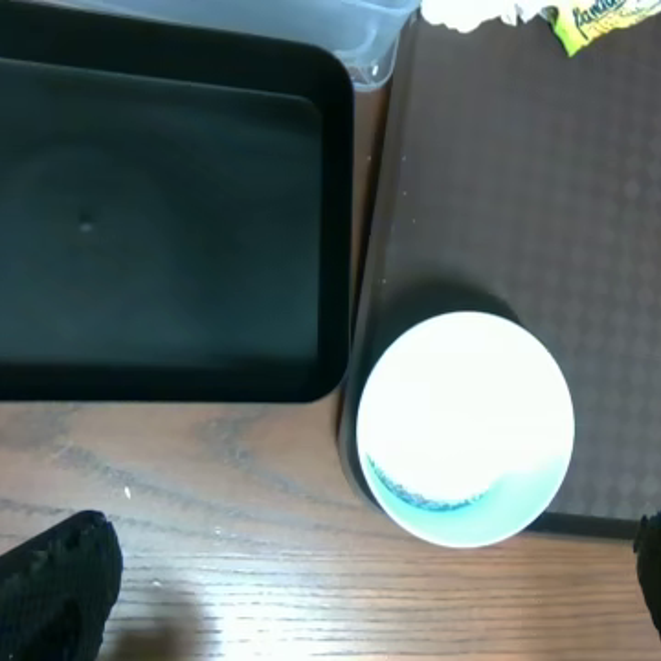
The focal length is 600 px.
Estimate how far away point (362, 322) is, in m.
0.336
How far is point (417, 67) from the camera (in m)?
0.362
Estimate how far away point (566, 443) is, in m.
0.316
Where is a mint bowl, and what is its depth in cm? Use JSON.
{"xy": [469, 426], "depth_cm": 34.3}
